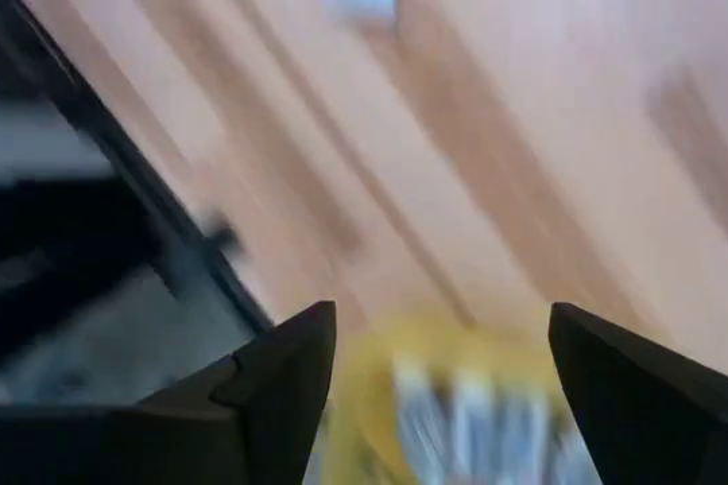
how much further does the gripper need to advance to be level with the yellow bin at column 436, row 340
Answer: 0.117 m
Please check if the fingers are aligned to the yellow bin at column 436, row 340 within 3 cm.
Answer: no
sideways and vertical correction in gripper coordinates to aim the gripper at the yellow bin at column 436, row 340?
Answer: 0.009 m right, then 0.082 m down
